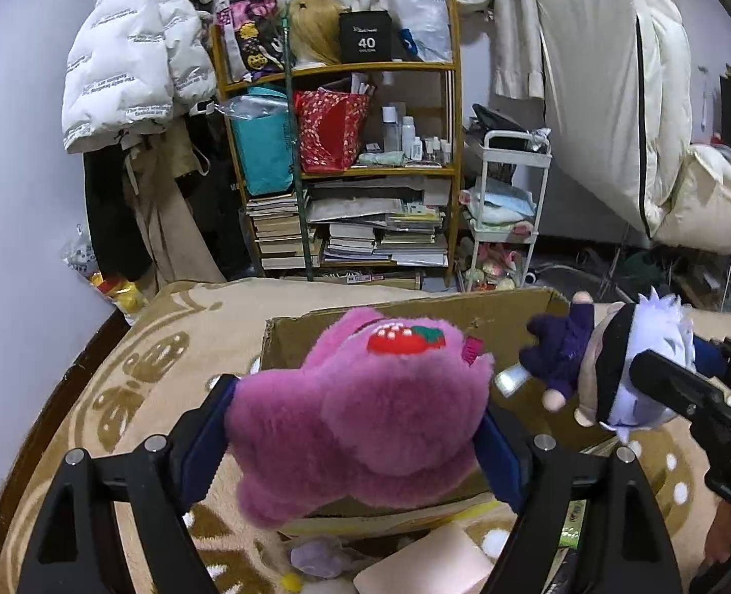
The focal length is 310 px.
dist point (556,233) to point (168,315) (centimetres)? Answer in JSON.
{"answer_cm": 146.5}
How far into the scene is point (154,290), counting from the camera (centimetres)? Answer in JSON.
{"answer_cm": 92.0}
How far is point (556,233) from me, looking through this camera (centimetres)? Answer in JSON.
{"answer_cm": 122.7}
